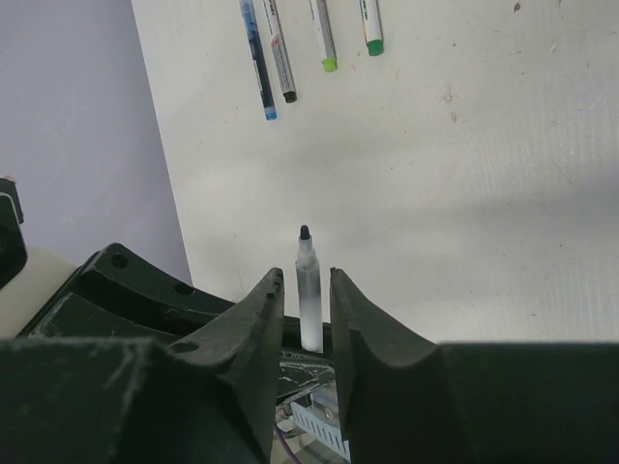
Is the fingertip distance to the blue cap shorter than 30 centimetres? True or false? True
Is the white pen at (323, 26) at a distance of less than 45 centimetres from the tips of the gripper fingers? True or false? True
